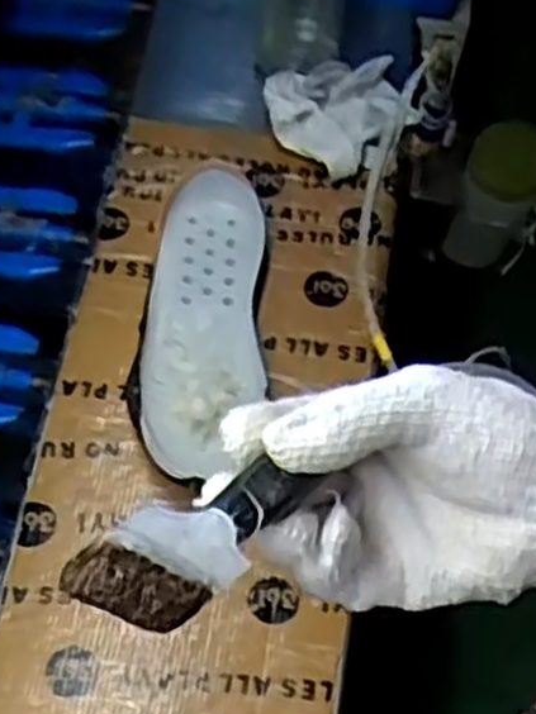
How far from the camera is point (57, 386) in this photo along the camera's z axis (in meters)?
0.721

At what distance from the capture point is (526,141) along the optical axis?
846 millimetres

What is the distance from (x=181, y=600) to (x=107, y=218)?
0.535 meters

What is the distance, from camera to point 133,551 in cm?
29.0

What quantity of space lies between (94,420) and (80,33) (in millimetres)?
390

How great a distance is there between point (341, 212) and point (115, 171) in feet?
0.593

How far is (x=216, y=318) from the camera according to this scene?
2.400ft

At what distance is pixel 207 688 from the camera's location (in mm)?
622

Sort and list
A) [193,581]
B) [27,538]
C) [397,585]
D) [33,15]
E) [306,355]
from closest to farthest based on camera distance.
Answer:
1. [193,581]
2. [397,585]
3. [27,538]
4. [306,355]
5. [33,15]

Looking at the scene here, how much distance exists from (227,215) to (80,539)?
26.5 centimetres

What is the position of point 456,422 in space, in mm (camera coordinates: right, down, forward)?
(63, 22, 341)

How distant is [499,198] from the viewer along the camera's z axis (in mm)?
870

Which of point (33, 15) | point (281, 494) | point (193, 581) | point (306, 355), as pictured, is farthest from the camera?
point (33, 15)

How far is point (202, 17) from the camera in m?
0.886

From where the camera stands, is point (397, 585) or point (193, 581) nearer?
point (193, 581)

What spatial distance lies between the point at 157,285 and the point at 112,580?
1.553ft

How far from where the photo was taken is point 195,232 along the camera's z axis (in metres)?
0.756

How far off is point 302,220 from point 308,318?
3.32 inches

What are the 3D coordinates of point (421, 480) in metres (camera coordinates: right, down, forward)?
(0.055, 0.045, 0.364)

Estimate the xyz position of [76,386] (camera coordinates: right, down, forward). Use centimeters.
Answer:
(-13.9, 2.2, 72.1)

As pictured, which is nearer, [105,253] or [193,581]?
[193,581]

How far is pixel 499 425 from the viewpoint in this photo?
34.2 cm
